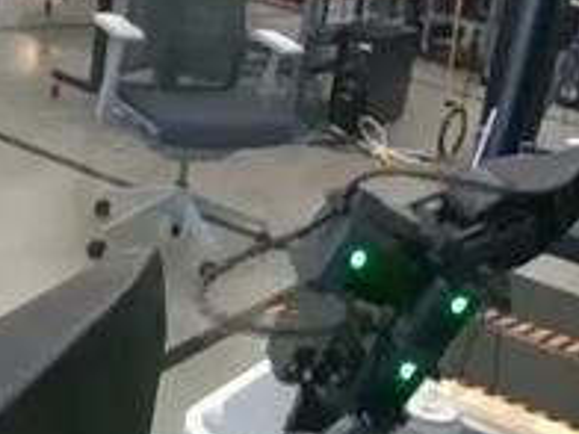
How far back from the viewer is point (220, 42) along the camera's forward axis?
3583 millimetres

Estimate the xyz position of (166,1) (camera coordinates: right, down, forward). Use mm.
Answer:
(-439, -781, 3429)

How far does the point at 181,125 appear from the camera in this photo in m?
3.221

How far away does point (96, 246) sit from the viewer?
3407mm

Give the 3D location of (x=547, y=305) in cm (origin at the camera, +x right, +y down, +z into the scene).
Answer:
(94.4, 31.8, 347.9)

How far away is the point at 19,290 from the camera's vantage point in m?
3.052

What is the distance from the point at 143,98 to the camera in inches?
131.74

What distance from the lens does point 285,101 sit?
11.874ft

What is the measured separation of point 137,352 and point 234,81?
3592mm

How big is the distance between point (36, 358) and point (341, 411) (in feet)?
2.052

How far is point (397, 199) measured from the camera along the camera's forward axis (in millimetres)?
634

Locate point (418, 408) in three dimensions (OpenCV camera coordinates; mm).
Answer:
(107, 156, 800)

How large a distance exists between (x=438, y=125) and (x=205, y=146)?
2430 mm

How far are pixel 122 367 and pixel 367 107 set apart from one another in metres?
5.227

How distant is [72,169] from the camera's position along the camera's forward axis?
4082 mm

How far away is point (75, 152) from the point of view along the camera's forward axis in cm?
430.5

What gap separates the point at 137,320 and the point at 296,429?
64.7 cm

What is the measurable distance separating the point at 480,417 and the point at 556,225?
0.208 meters
